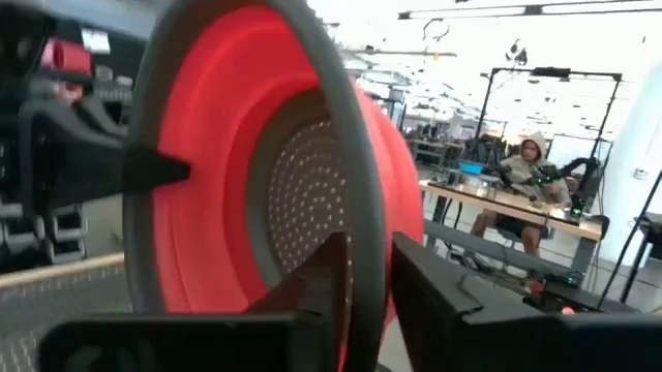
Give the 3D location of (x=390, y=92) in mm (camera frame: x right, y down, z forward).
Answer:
(619, -1008, 3546)

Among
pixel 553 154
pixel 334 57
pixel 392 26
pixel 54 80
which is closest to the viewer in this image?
pixel 334 57

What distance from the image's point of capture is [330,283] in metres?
0.069

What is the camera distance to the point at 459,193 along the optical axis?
260.7cm

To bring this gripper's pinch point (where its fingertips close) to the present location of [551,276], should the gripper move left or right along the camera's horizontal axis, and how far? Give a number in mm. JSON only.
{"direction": "right", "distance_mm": 1448}

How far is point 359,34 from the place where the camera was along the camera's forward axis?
3588 mm

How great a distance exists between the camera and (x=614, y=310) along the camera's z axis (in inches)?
74.48

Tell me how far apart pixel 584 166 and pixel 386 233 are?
10.471 feet

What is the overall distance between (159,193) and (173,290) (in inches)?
2.34

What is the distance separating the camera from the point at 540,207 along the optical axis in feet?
8.534

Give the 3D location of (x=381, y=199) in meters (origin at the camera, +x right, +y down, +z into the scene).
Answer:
(0.013, 0.003, 0.090)

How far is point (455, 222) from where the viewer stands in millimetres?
3383

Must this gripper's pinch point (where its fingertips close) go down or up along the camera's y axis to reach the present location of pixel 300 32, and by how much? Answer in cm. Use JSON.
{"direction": "up", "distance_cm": 6.5}

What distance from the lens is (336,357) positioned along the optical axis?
7.5cm

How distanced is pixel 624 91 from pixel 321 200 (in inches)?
136.97

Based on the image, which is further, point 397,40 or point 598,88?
point 397,40

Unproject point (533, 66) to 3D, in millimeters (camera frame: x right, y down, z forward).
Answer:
(1768, -1062, 2909)

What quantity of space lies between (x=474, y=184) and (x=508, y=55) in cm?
126.0

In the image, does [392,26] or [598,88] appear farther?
[392,26]

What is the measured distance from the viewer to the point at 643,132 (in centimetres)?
254.4

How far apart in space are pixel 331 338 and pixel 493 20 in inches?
141.78

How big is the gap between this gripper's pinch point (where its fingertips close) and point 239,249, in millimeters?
116

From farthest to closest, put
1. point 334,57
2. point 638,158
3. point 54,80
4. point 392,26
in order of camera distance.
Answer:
point 392,26 > point 638,158 > point 54,80 > point 334,57

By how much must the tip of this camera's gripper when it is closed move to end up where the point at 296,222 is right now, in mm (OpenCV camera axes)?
(-30, 1, 72)

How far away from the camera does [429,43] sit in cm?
330.4

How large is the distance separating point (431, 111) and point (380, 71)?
701 mm

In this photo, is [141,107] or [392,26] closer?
[141,107]
